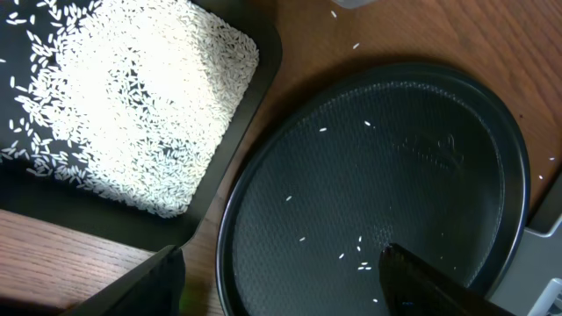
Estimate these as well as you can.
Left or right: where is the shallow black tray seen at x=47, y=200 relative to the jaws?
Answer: Left!
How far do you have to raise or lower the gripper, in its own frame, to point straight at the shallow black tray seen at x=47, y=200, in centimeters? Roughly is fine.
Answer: It's 4 centimeters down.
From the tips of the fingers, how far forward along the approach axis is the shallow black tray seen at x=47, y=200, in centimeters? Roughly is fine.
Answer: Close to 10 centimeters.
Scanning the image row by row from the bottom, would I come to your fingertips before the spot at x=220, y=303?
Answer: No.
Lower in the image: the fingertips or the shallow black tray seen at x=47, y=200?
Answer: In the image, the fingertips appear lower than the shallow black tray seen at x=47, y=200.
